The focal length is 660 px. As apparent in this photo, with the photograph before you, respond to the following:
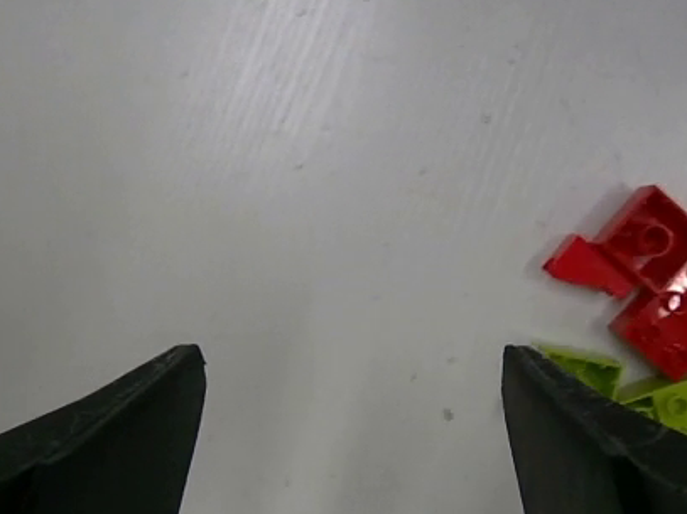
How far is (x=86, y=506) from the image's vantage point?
9.3 cm

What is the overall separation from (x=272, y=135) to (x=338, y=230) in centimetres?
4.9

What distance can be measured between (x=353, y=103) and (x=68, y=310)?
15.7 centimetres

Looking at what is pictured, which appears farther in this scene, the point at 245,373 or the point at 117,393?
the point at 245,373

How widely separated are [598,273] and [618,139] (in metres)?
0.059

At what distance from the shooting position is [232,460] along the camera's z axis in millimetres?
298

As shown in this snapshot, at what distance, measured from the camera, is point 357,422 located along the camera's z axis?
0.291 meters

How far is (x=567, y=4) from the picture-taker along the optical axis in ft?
0.900

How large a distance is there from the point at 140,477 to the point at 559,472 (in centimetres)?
7.1

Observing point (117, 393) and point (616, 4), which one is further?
point (616, 4)

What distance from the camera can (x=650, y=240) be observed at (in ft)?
0.852

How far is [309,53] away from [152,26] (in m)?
0.069

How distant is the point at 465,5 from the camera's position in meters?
0.278

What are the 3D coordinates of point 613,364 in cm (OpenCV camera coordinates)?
(10.8, 4.3, 25.7)

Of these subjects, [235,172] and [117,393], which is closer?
[117,393]

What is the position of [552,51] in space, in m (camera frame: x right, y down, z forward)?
(0.088, -0.086, 0.276)

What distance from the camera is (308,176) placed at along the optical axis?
28.8cm

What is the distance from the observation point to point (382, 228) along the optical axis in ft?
0.939

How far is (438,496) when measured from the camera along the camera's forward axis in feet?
0.950

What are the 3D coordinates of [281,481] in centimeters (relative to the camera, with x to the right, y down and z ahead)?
(-2.8, 10.2, 29.6)

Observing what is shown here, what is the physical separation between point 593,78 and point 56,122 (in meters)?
0.232
